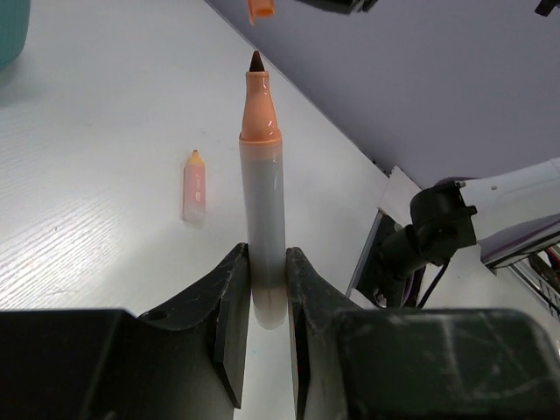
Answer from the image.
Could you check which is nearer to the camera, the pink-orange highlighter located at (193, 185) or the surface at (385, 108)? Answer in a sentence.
The pink-orange highlighter located at (193, 185) is the nearer one.
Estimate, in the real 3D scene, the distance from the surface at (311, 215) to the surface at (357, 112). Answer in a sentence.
The distance is about 337 millimetres.
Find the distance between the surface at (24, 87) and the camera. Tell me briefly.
Roughly 338 millimetres.
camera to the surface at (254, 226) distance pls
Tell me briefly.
Maybe 119 millimetres.
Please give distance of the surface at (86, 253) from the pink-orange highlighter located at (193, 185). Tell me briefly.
Roughly 132 millimetres.
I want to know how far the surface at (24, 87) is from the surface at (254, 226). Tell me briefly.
About 356 millimetres.
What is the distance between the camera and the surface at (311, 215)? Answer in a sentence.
That's 492 millimetres.
